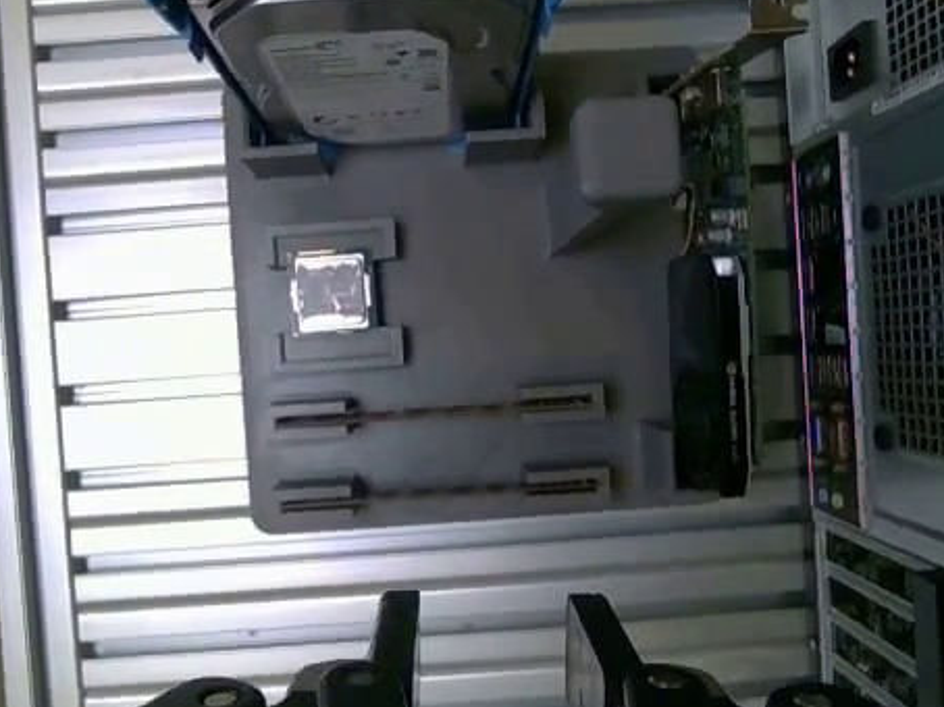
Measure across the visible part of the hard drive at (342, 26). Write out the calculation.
True span ≈ 10.9 cm
Opposite edges: (185, 35), (550, 16)
Apparent span = √((550 - 185)² + (35 - 16)²) = 365 px
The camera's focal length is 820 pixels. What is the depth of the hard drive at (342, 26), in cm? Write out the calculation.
Distance from the camera = focal length × true span / apparent span = 820 × 10.9 / 365 = 24.5 cm
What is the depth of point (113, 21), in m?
0.374
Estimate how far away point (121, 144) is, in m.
0.375
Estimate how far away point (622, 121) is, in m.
0.231
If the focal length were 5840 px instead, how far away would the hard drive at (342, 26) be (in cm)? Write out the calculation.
Distance from the camera = focal length × true span / apparent span = 5840 × 10.9 / 365 = 174.4 cm
